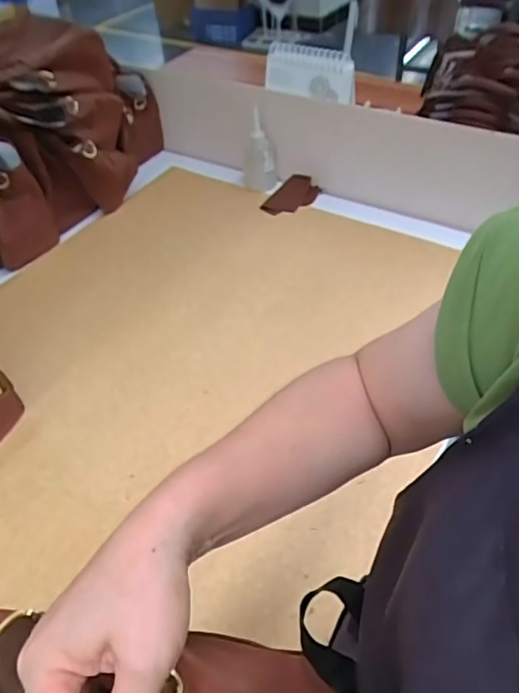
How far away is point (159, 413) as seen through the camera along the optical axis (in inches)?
29.66

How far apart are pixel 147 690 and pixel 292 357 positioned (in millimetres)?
625

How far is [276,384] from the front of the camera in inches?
31.60

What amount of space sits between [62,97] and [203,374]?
21.08 inches

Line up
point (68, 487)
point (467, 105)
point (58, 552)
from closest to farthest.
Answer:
1. point (58, 552)
2. point (68, 487)
3. point (467, 105)

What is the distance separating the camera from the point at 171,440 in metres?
0.728

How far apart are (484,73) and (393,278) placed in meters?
0.474

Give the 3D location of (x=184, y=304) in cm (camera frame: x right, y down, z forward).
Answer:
(-12.3, -6.9, 90.2)

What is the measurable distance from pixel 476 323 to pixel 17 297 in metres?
0.831

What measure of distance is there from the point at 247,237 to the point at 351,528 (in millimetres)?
581

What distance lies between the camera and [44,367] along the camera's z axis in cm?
82.9

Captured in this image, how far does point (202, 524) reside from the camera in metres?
0.281

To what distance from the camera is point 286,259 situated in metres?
0.959

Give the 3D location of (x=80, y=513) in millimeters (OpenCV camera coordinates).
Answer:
(-216, 202, 665)

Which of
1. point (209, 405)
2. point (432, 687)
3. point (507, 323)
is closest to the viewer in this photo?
point (432, 687)

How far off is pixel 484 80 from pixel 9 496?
1.050 meters

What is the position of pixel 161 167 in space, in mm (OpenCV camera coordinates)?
(-219, -400, 1228)

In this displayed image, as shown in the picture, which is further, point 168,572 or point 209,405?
point 209,405

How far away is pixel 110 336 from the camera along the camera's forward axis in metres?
0.864

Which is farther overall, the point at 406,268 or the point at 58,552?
the point at 406,268

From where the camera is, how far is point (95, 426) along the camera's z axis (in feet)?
2.433

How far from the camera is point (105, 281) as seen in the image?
0.967 meters
